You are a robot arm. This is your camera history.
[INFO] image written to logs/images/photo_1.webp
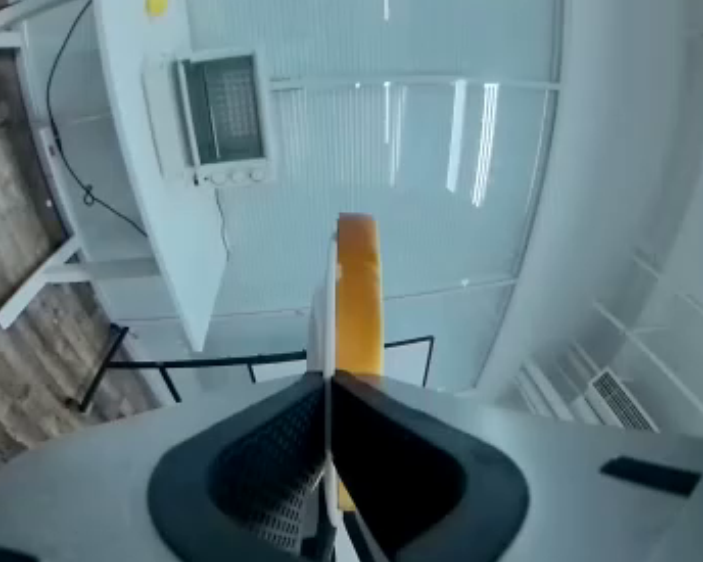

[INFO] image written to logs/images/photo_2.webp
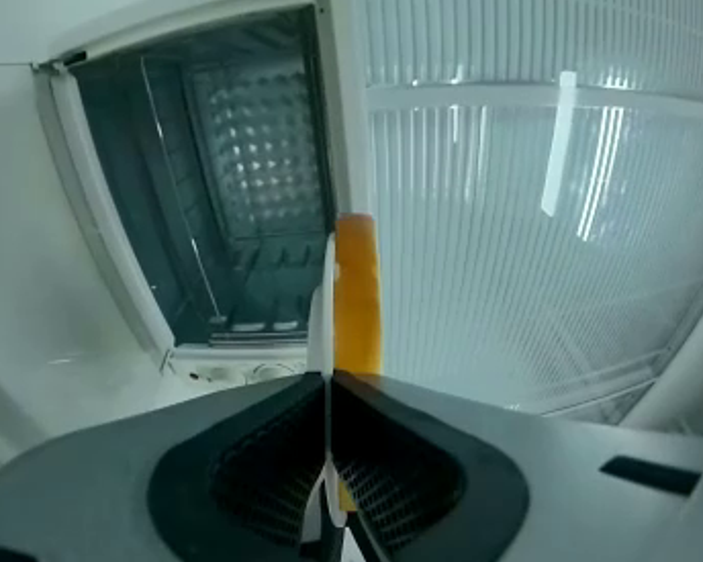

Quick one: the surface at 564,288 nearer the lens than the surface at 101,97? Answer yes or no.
No.
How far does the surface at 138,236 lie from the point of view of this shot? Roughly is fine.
27 cm.
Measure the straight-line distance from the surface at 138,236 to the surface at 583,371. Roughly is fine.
126 cm.
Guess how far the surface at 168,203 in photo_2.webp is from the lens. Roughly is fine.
29 cm.
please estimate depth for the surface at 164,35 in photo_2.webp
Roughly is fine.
15 cm.
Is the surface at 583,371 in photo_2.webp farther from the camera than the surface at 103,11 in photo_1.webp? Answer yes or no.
Yes.
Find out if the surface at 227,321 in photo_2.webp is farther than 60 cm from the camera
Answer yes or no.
No.
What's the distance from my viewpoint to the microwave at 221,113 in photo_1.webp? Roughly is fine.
95 cm.
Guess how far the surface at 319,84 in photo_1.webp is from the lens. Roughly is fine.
98 cm.
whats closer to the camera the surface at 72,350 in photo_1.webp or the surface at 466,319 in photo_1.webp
The surface at 72,350 in photo_1.webp.
